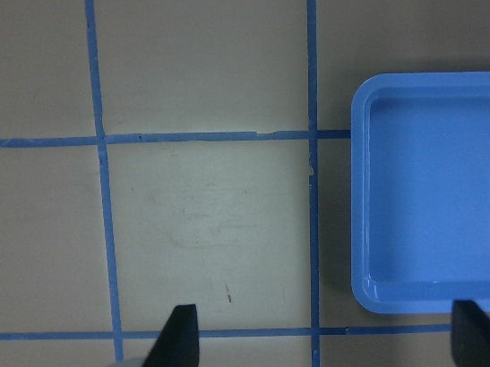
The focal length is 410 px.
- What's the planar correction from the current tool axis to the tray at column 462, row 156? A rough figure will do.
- right by 17 cm, then up by 4 cm
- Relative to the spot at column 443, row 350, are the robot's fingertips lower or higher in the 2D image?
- higher
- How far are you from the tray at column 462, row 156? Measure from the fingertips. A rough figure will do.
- 32 cm
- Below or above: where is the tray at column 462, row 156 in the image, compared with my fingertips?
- above
